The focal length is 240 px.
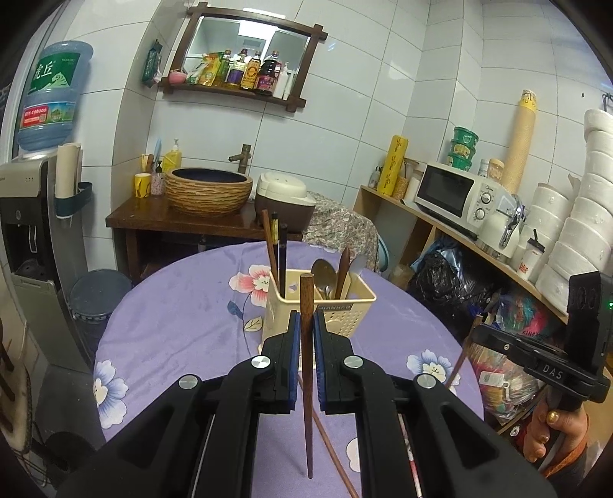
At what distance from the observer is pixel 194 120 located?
94.3cm

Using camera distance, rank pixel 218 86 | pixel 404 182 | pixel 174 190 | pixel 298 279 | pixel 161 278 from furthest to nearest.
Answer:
pixel 404 182
pixel 218 86
pixel 174 190
pixel 161 278
pixel 298 279

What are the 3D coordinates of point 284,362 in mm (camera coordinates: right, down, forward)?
(-8, 38, 80)

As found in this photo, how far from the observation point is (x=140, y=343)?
11.45 inches

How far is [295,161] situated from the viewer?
1232 millimetres

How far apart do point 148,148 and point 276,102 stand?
70.0cm

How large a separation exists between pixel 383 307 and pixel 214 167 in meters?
1.046

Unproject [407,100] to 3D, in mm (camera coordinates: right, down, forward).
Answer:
(671, -1048, 1215)

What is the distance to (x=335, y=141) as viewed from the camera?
1.238m

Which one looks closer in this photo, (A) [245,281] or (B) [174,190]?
(A) [245,281]

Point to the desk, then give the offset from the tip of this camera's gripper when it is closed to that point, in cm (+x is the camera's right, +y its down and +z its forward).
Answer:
(172, 307), offset (-25.6, 6.0, 25.8)

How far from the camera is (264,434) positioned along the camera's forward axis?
23.9 centimetres

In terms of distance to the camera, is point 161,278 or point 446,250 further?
point 446,250

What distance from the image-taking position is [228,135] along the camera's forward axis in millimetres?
1043

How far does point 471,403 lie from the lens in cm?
32.3

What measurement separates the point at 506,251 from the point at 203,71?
4.857ft

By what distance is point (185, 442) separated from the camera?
43 mm

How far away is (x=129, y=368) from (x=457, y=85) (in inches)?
68.27

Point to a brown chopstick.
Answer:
[307,368]
